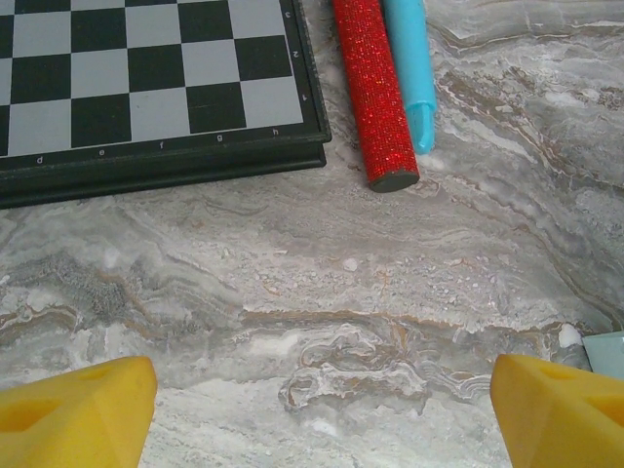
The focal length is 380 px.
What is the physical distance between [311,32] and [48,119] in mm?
230

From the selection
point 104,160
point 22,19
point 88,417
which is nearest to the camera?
point 88,417

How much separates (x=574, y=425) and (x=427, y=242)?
248 mm

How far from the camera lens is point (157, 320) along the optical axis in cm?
27.1

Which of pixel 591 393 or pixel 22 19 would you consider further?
pixel 22 19

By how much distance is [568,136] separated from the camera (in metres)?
0.35

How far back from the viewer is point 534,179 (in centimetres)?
33.2

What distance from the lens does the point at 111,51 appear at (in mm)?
284

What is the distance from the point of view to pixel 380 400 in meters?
0.27

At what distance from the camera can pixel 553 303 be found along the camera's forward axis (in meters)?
0.30

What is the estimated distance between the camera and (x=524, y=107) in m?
0.35

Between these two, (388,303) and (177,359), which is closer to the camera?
(177,359)

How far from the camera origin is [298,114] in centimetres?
28.0

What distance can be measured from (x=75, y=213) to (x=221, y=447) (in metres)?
0.20

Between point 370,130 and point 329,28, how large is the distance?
132 millimetres

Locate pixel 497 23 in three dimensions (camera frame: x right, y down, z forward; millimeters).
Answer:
(181, -211, 379)

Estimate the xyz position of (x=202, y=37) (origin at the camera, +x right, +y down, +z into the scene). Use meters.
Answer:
(-0.088, -0.152, 0.293)
